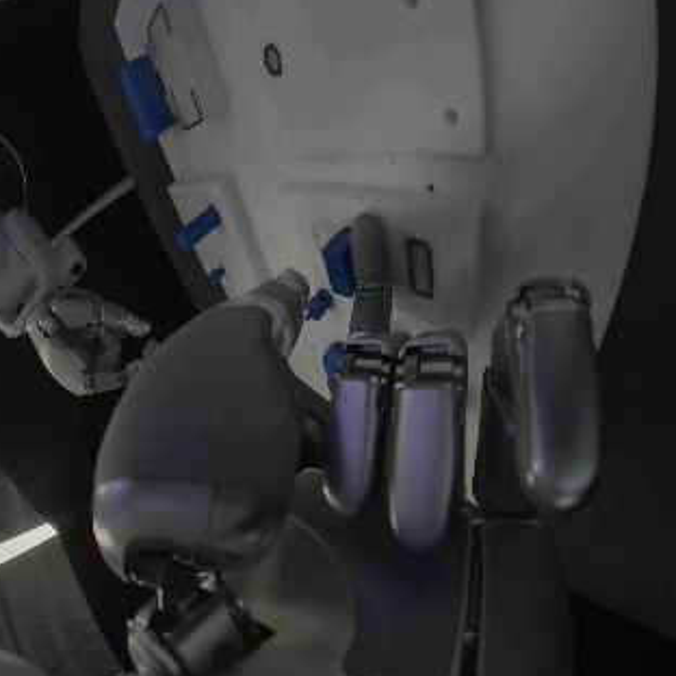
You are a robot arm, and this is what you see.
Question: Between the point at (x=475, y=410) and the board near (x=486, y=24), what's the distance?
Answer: Estimated: 15.4 cm.

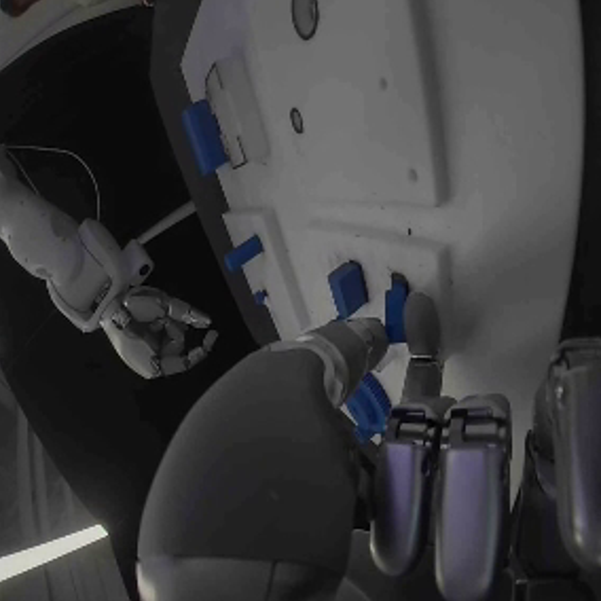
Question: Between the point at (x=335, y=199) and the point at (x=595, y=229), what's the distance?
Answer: Estimated: 12.7 cm.

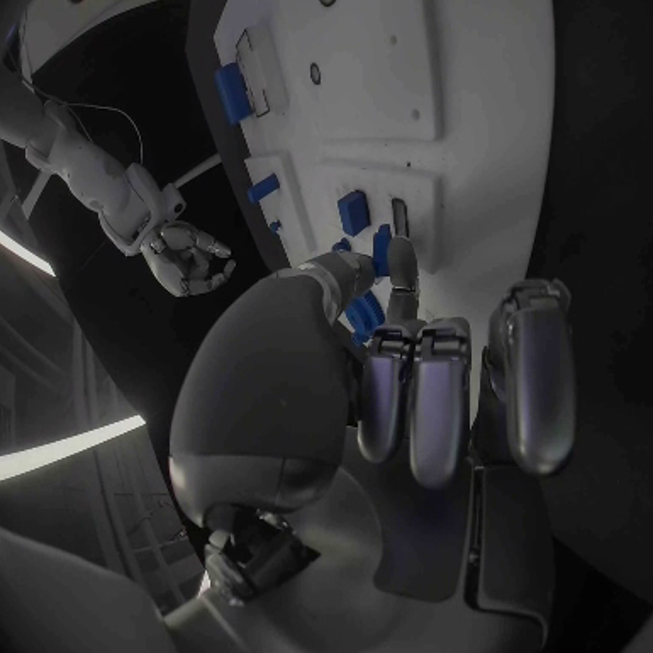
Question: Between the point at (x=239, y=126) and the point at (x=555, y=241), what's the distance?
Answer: Estimated: 44.5 cm.

